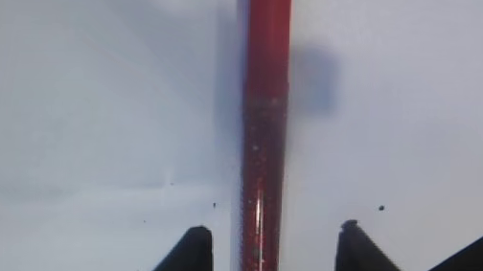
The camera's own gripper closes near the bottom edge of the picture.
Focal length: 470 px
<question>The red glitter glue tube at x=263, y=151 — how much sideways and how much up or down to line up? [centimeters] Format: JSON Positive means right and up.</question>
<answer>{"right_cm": -0.4, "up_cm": 1.7}</answer>
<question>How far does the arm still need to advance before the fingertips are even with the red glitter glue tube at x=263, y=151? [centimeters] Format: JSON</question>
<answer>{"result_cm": 3.1}</answer>
